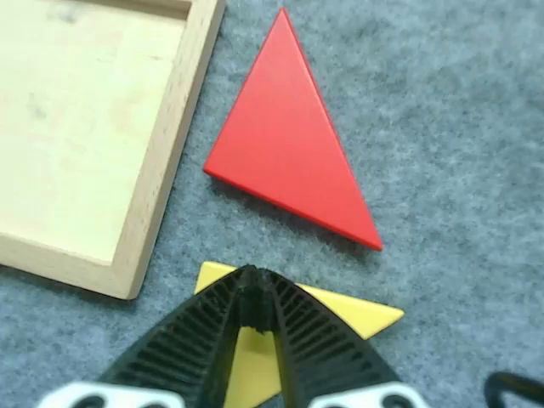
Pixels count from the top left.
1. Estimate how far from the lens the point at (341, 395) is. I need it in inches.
The depth is 3in.
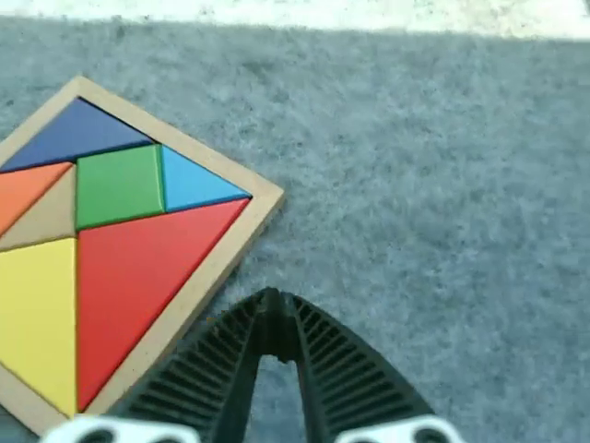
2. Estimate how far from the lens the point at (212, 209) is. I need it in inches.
The depth is 6in.
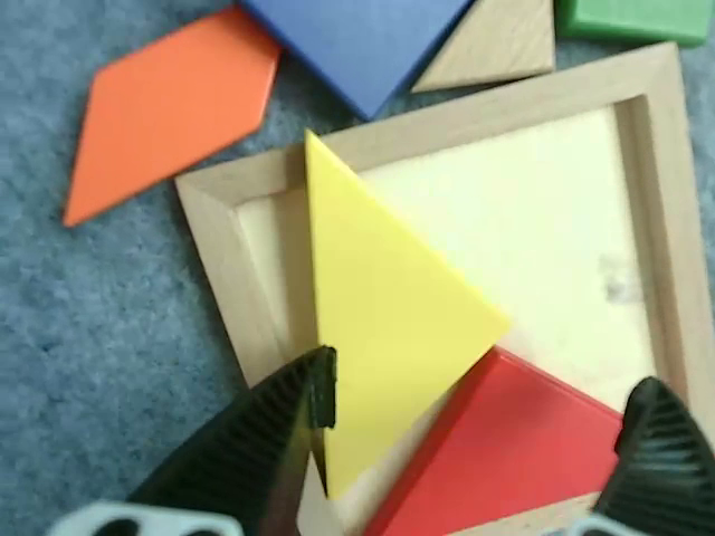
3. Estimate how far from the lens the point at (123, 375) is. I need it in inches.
The depth is 5in.
